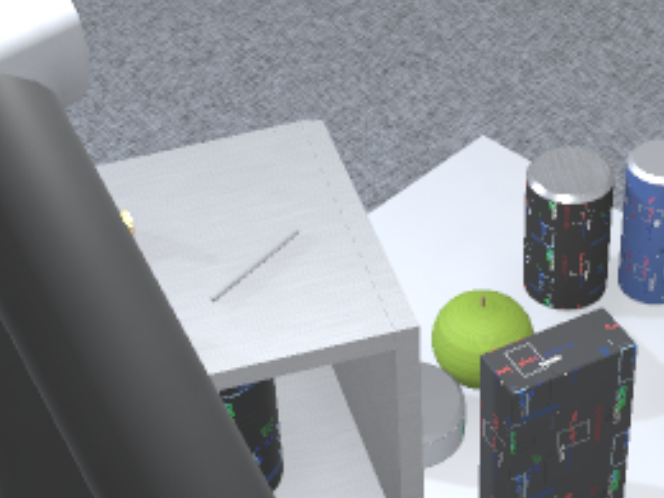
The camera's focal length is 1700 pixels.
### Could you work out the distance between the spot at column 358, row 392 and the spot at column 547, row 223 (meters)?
0.353

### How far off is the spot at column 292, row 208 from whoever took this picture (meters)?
0.956

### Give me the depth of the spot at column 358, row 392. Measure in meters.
1.028

